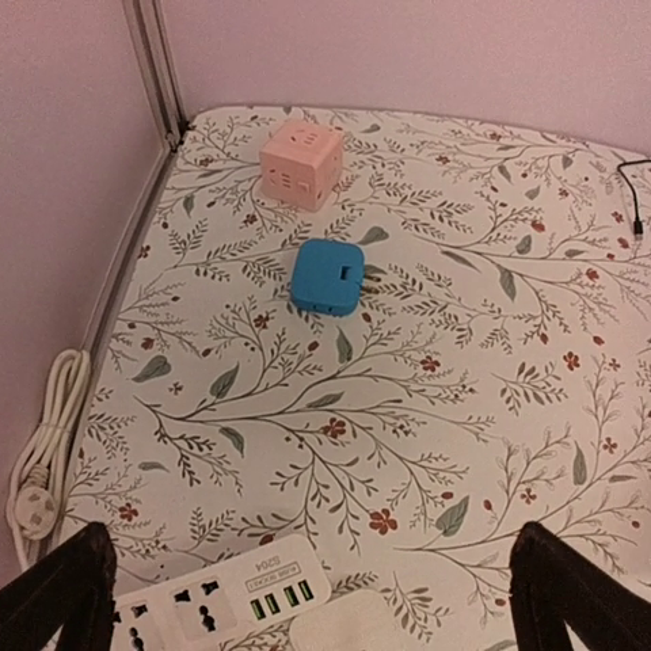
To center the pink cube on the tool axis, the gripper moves 0.3 inches left and 2.0 inches up.
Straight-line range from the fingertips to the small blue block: 12.0 inches.
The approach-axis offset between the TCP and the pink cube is 13.8 inches.
